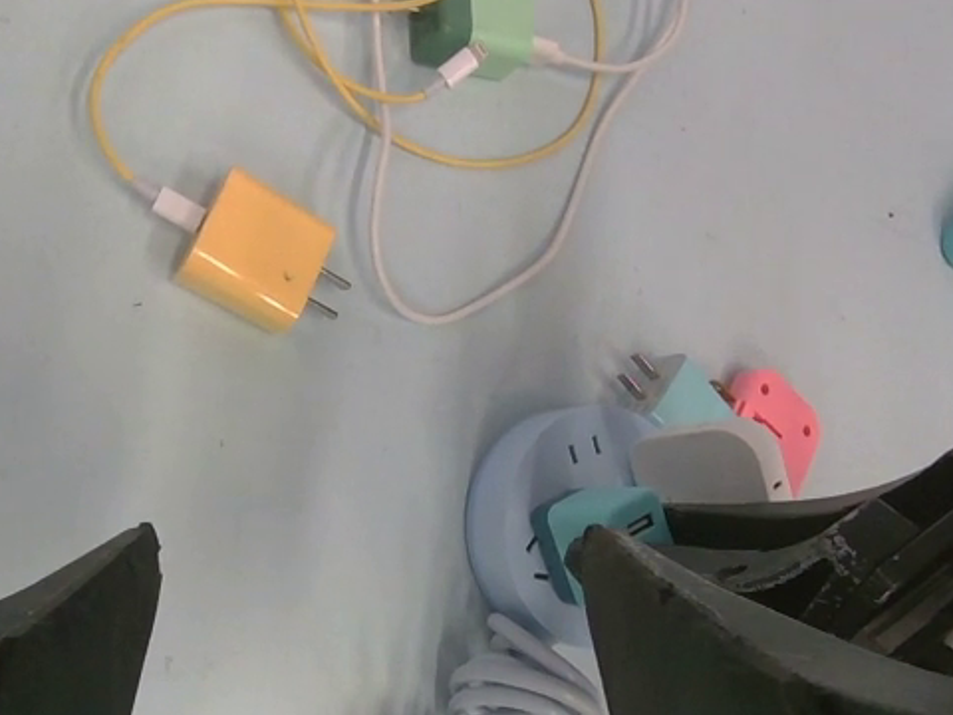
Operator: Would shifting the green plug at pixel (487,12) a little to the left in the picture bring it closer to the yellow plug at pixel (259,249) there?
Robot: Yes.
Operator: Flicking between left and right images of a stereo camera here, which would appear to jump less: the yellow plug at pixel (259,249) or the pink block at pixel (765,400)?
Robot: The pink block.
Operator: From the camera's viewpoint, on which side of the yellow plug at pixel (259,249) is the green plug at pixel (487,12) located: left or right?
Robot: Right.
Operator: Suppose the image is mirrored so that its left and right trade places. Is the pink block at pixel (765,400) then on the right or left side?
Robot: Left.
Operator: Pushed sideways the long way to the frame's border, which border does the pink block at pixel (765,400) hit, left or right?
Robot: Left.
